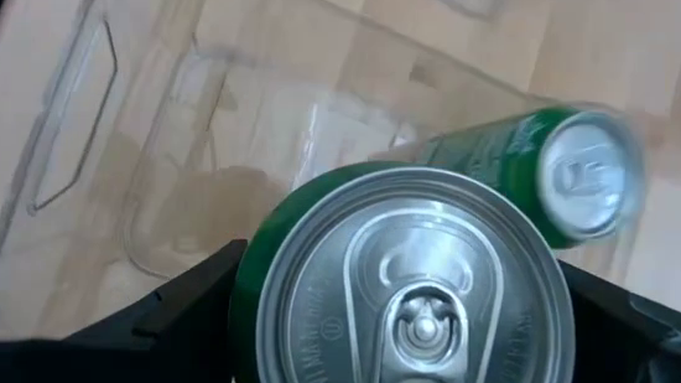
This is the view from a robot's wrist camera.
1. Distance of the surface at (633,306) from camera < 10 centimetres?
Yes
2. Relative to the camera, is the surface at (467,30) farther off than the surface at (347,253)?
Yes
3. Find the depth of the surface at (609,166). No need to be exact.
17 centimetres
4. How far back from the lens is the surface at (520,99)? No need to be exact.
30 centimetres
